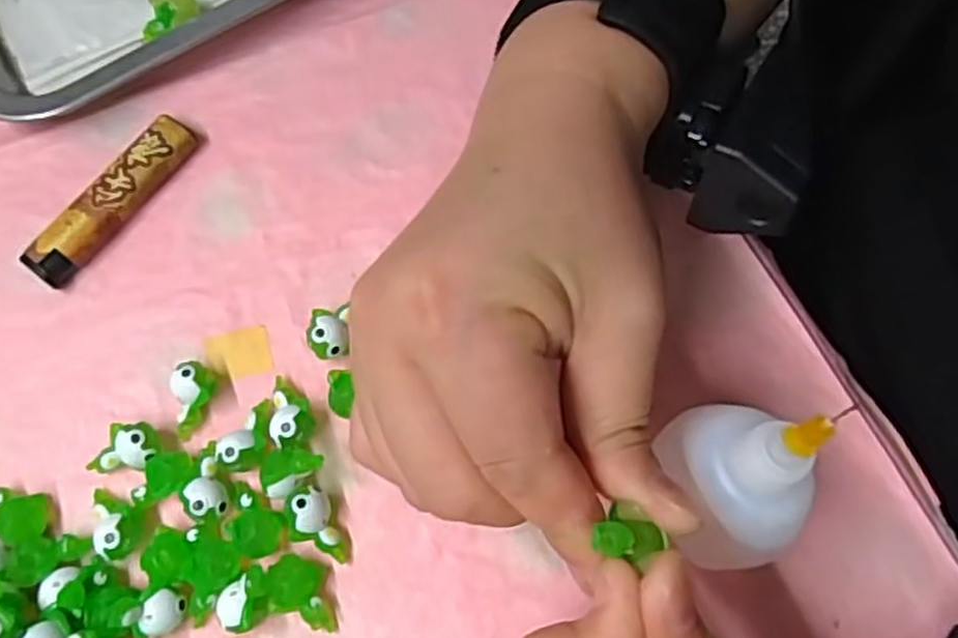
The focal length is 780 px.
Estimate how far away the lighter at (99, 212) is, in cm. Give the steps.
Edges: (36, 276), (187, 125)
Real span: about 8.3 cm
Apparent span = sqrt((187 - 36)^2 + (276 - 125)^2) = 214 px
Distance from the camera = focal length * real span / apparent span = 780 * 8.3 / 214 = 30.3 cm
